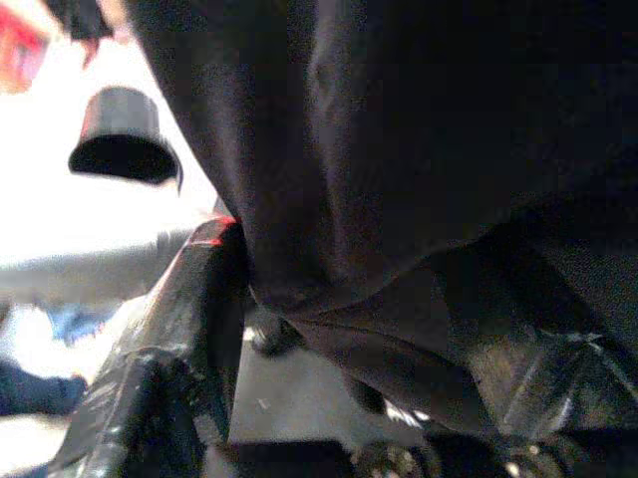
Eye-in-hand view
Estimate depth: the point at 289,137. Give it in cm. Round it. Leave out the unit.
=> 7
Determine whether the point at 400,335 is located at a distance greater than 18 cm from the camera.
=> no
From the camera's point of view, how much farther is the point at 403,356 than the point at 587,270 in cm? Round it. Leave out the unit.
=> 5
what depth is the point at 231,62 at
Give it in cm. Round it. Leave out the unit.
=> 6
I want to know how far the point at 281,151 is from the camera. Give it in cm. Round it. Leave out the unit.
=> 7
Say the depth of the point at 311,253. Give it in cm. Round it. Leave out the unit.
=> 8
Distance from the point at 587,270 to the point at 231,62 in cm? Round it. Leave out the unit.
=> 7
